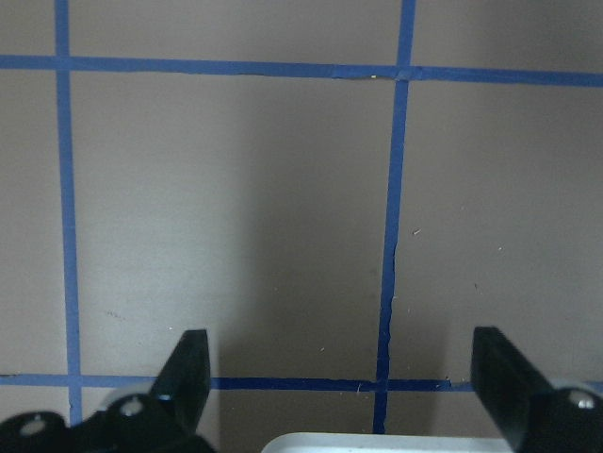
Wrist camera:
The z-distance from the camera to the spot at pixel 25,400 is 33.6 centimetres.
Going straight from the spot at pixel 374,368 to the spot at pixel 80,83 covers 30.6 centimetres.
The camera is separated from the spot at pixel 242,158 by 32.4 centimetres.
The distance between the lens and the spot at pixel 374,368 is 34.1 centimetres.
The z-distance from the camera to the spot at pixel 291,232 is 32.9 centimetres.
